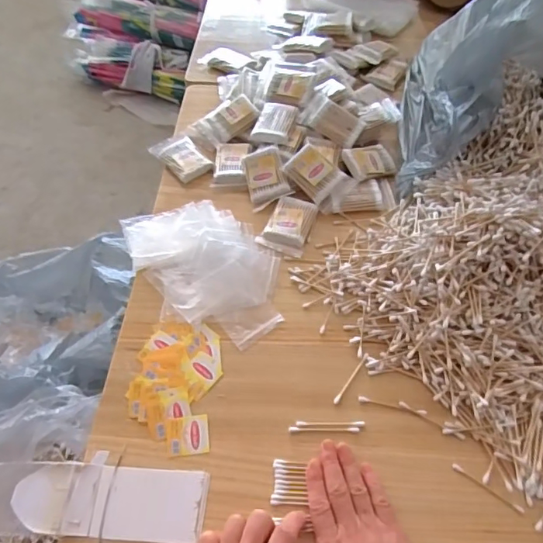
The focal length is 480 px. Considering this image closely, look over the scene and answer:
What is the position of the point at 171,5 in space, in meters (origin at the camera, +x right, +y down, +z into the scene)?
(-0.320, -0.849, 1.528)

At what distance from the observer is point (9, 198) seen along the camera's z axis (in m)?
1.366

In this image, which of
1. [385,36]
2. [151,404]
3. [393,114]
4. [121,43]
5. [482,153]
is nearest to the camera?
[151,404]

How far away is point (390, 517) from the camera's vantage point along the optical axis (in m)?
0.422

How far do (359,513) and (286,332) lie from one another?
0.652 feet

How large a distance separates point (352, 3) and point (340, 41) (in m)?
0.198

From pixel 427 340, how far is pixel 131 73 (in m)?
1.410

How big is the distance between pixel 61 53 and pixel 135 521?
1.773 m

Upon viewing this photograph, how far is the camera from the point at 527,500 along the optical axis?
435 mm

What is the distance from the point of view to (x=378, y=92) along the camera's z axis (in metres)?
0.779

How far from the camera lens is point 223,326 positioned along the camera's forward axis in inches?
21.32

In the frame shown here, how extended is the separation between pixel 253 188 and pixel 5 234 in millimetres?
941

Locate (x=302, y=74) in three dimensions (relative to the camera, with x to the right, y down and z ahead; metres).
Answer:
(0.046, -0.290, 0.708)

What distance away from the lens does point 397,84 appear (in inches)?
31.13

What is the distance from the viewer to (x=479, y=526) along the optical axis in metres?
0.429

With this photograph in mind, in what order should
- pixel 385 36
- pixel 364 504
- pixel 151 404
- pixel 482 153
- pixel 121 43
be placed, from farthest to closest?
pixel 121 43 → pixel 385 36 → pixel 482 153 → pixel 151 404 → pixel 364 504

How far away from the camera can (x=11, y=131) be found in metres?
1.509

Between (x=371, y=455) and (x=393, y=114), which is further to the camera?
(x=393, y=114)

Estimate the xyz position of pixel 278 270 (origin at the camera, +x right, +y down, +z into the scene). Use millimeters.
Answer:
(8, -1, 588)

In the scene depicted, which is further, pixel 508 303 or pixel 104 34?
pixel 104 34

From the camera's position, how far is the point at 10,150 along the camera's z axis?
1.465 metres

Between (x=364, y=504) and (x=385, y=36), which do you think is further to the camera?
(x=385, y=36)

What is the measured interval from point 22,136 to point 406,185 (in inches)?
52.81
